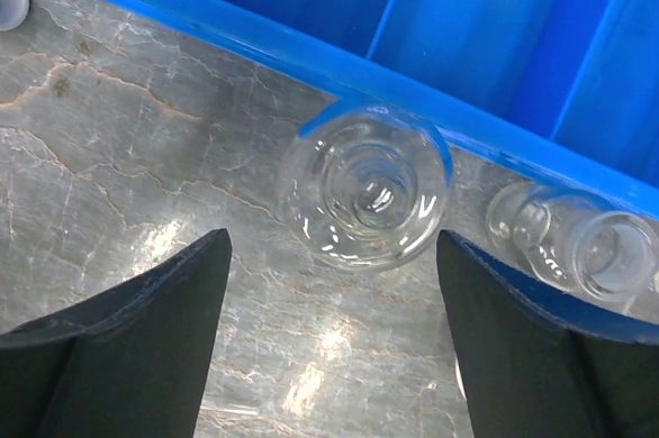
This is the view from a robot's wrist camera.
**Question:** Point to the blue tray, then give the depth in centimetres.
**Answer:** 512,0, 23.1 centimetres

